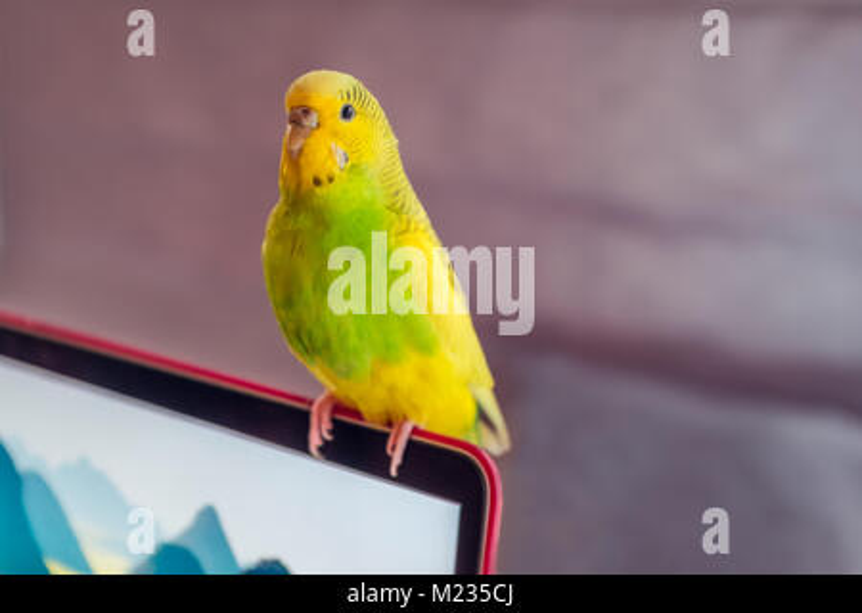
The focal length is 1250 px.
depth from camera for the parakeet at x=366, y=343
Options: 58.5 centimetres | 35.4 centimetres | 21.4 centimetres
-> 35.4 centimetres
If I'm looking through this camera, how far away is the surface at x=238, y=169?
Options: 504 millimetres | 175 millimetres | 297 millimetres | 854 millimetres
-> 504 millimetres
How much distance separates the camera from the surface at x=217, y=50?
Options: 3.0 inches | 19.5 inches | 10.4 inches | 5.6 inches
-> 19.5 inches
